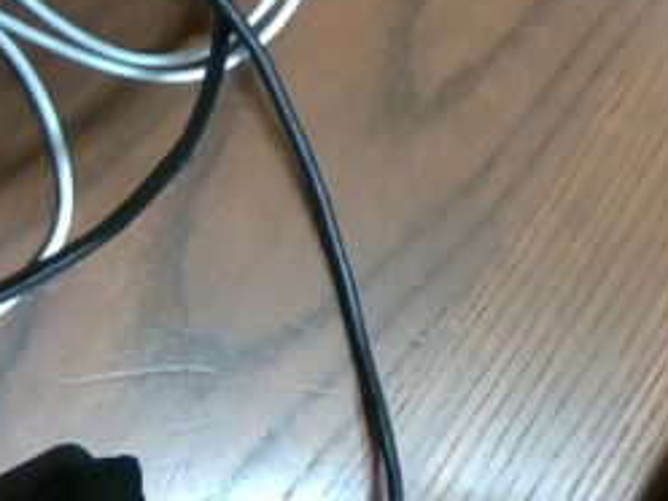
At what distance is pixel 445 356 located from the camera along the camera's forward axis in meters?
0.28

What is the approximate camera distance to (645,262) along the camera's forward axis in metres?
0.30

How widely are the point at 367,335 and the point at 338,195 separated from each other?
4.3cm

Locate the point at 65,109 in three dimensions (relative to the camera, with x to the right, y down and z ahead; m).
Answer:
(-0.066, -0.037, 0.243)

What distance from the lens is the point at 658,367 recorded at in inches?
11.96

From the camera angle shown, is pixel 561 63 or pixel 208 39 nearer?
pixel 208 39

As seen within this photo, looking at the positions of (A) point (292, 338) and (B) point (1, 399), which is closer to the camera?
(B) point (1, 399)

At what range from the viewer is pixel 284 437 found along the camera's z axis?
259 mm

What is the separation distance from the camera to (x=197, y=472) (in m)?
0.25

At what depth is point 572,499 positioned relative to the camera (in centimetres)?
29.0

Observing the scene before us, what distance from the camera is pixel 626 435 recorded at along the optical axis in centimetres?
29.8

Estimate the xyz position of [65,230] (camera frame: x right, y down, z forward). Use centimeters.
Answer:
(-6.5, -0.6, 24.1)

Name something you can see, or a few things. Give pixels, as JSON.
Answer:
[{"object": "black cable", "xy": [351, 313]}, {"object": "white cable", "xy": [68, 189]}]

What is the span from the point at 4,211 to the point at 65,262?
0.02 m

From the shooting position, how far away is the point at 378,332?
26.9cm

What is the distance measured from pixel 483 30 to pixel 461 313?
0.09 m

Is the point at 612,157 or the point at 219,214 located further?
the point at 612,157
